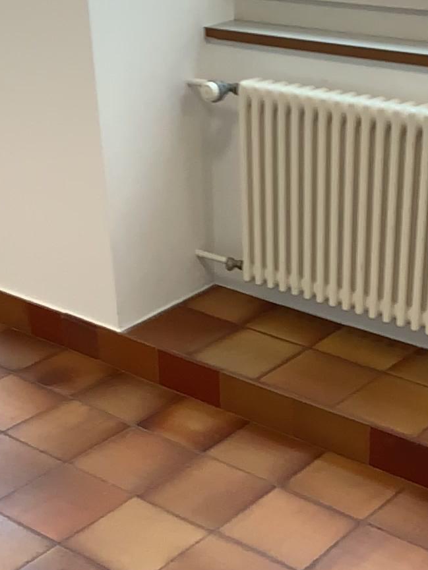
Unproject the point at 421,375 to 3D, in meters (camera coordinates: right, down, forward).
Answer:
(0.58, 0.25, 2.87)

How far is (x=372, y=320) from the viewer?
9.76 ft

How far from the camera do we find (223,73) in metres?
3.12

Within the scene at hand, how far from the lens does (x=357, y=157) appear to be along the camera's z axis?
9.25 ft

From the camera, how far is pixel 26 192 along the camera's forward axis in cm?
327

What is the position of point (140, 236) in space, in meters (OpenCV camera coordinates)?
(-0.22, -0.14, 3.15)

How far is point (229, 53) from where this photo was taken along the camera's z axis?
3.11 metres

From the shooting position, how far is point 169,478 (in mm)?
2624

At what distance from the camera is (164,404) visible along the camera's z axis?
2.99 m

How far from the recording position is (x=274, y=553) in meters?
2.33

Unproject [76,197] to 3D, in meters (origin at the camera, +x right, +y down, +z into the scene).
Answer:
(-0.40, -0.25, 3.07)

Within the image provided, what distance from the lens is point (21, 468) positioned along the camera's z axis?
2.69m
